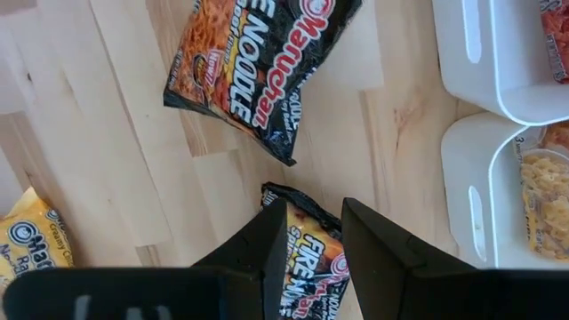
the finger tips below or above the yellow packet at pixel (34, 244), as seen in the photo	above
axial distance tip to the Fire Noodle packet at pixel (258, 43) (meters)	0.101
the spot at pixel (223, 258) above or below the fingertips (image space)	below
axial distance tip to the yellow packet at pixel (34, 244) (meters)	0.122
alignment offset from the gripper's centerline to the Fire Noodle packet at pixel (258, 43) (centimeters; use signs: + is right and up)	-2.9, 6.2
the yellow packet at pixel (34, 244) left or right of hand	left
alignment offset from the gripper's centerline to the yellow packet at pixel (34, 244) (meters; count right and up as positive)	-0.244, -0.107
